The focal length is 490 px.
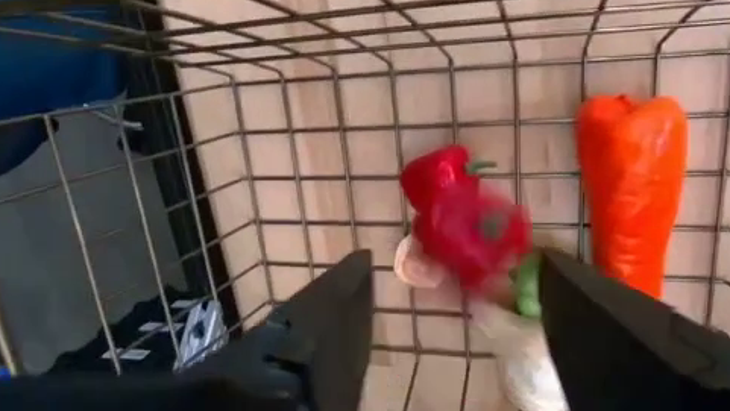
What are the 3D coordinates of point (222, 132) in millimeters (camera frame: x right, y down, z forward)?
(-79, -41, 284)

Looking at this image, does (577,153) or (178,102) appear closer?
(577,153)

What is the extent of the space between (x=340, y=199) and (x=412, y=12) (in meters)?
0.104

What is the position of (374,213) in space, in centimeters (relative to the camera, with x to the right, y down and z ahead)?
(0.6, 0.4, 26.8)

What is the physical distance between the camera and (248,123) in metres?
0.276

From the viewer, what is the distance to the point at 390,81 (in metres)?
0.238

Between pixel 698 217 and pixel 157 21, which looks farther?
pixel 157 21

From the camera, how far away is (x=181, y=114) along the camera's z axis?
0.944 ft

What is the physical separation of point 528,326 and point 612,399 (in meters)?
0.158

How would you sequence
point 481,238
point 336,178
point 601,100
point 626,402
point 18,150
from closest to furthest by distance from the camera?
point 626,402, point 601,100, point 481,238, point 336,178, point 18,150

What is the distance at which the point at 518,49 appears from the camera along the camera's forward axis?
21.4 cm

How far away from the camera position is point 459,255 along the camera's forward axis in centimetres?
21.6

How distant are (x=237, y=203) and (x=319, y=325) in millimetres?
235

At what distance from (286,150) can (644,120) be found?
0.580ft

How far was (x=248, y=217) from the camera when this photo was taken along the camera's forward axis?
0.296m

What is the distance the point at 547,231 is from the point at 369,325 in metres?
0.163

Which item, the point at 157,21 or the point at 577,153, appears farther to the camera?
the point at 157,21

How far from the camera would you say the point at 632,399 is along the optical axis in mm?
71

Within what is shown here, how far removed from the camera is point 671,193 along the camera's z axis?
183 mm

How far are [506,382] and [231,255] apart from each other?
17.4cm

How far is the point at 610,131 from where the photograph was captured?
0.182 m

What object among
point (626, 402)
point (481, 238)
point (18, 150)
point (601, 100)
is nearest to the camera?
point (626, 402)

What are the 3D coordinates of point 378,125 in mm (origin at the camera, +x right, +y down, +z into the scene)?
(7, -41, 249)
